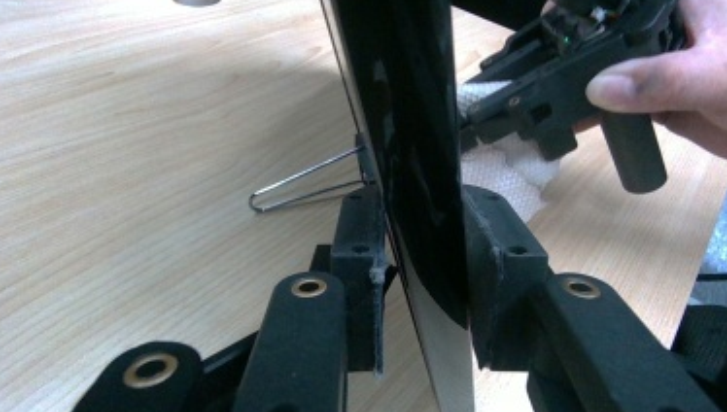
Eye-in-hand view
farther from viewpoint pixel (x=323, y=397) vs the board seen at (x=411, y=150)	The board seen at (x=411, y=150).
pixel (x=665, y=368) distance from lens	5 cm.
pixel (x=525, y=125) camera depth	20 cm.
